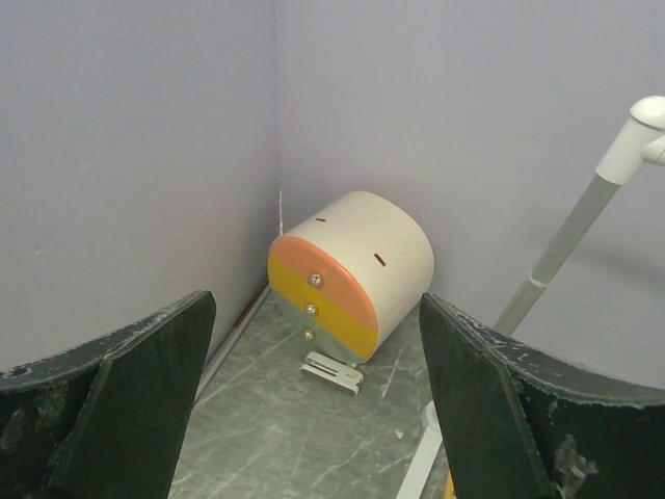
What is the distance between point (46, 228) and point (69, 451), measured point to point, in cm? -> Looks like 33.1 cm.
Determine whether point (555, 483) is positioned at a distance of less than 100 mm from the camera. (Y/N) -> Y.
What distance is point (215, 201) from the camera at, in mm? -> It's roughly 577 mm from the lens.
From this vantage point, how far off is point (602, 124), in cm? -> Estimated at 51.0 cm.
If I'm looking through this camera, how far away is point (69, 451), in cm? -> Around 7.4 cm.
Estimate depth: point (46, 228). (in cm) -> The depth is 33.8 cm.
